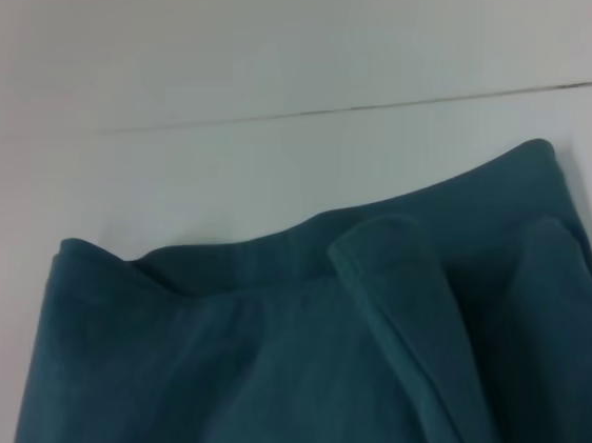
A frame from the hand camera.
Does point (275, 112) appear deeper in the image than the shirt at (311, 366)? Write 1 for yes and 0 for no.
1

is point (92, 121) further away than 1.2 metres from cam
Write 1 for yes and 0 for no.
0

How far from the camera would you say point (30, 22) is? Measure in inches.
24 inches

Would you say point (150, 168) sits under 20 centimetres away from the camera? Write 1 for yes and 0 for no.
0

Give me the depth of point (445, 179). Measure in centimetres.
30 centimetres

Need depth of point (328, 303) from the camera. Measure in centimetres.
29 centimetres

